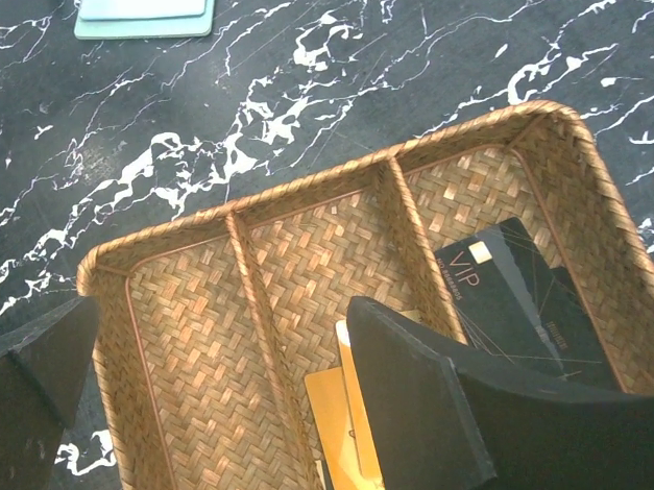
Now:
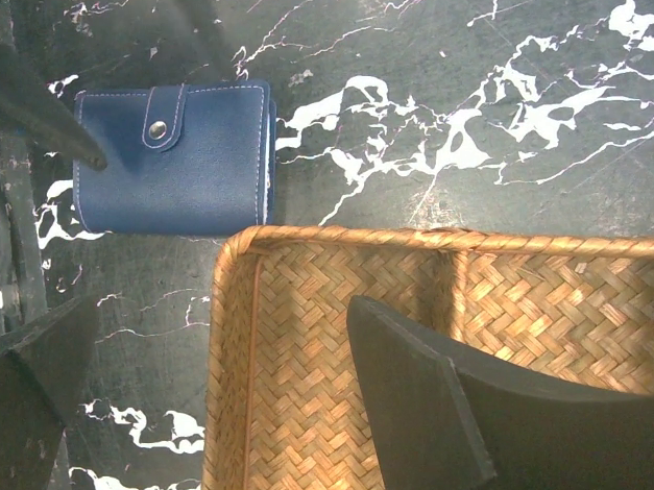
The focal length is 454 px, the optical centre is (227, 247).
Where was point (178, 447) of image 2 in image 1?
[110, 460]
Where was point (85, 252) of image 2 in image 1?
out of view
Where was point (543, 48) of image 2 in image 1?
[264, 84]
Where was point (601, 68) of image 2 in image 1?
[300, 87]
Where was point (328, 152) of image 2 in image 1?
[153, 192]
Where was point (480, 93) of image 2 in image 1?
[237, 122]
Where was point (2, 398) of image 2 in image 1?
on the gripper
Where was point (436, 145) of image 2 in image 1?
[222, 163]
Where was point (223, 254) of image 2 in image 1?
[80, 274]
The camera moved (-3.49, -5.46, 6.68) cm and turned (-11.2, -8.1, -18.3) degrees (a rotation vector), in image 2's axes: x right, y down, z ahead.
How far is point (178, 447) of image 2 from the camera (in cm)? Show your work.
Same point in image 1: (110, 460)
Lens distortion: small
Corrected for the turn = (110, 460) rotated by (11.2, 8.1, 18.3) degrees = (139, 323)
Shift in y = 323 - 447 = -124 px
Pixels from centre = 323 - 247 = 76 px
Depth = (focal length * move down - pixels from centre * move ahead) / shift = (454 * (-5.46) - 76 * 6.68) / (-124) = (-2478.84 - 507.68) / (-124) = -2986.52 / (-124) = 24.1 cm
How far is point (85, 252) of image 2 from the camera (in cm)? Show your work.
Same point in image 1: out of view, so can't triangulate
Estimated depth ≈ 26.9 cm
